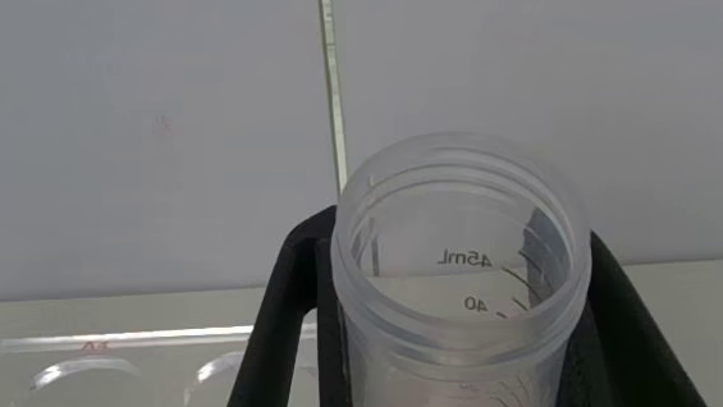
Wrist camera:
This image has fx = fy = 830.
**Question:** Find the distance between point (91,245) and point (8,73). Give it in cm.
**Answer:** They're about 6.9 cm apart.

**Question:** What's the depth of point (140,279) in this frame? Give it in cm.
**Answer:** It's 30.8 cm away.

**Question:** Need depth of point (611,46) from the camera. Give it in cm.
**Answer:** Point (611,46) sits about 25.2 cm away.

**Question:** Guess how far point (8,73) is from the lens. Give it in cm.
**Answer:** It's roughly 26.0 cm from the lens.

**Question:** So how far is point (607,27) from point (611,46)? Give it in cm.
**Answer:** Estimated: 0.7 cm.

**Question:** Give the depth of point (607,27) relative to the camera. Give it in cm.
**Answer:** I'd estimate 24.8 cm.

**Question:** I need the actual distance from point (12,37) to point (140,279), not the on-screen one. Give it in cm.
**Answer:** Around 9.8 cm, point to point.

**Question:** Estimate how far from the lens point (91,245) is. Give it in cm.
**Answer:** 30.0 cm.

